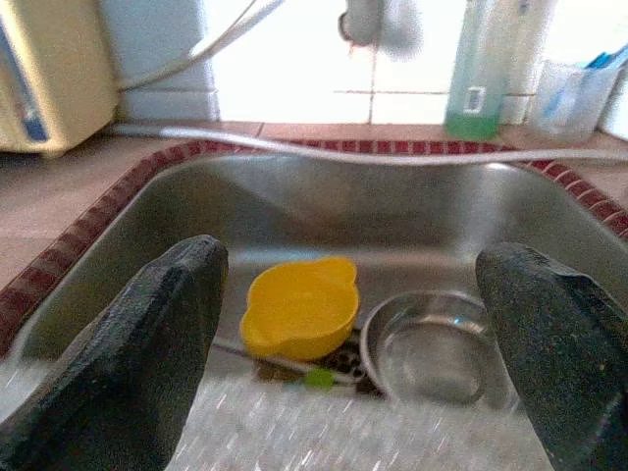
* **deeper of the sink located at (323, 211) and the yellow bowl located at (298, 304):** the sink
